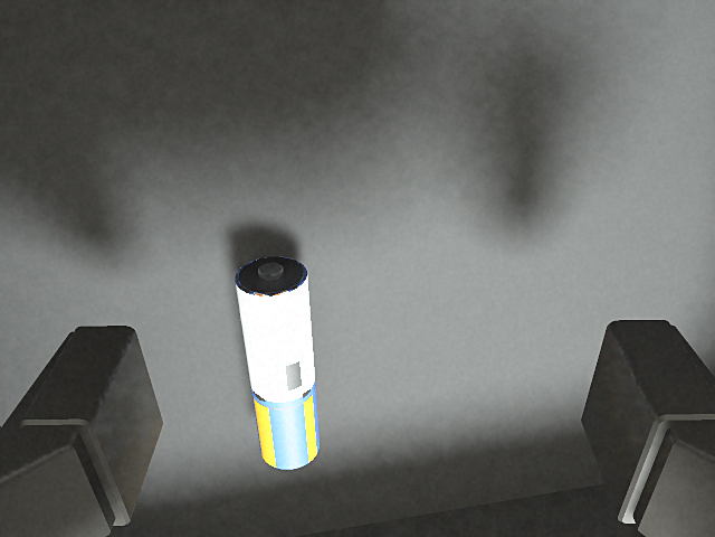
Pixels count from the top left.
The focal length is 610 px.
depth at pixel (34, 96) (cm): 10.7
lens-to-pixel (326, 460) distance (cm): 16.2
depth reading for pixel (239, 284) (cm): 11.9
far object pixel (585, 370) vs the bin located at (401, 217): pixel (585, 370)
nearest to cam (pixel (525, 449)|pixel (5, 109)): pixel (5, 109)
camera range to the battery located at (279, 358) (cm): 12.4
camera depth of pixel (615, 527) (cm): 16.2
